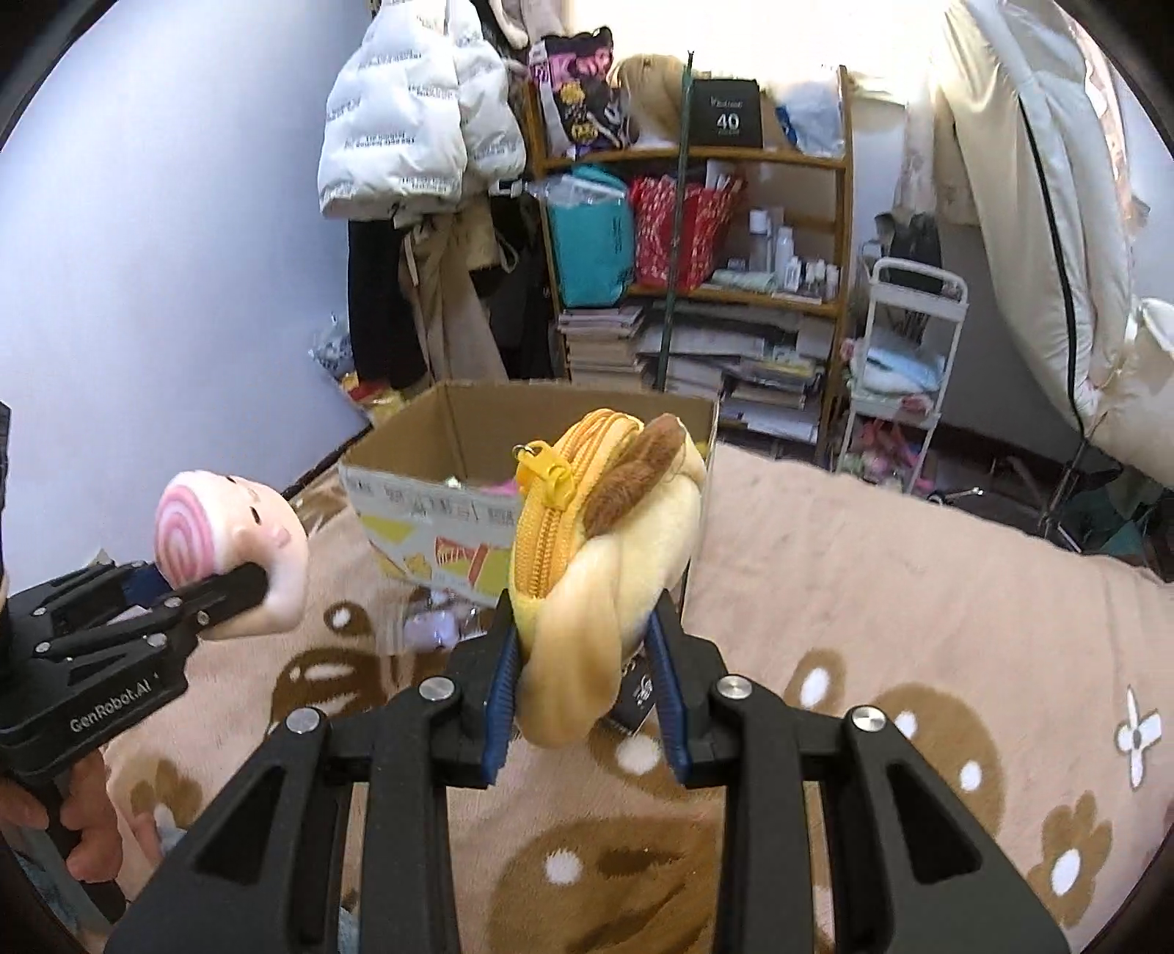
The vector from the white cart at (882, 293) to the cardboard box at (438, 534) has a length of 31 inches.
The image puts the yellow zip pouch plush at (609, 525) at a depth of 4 inches.
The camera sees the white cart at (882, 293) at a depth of 24 inches.
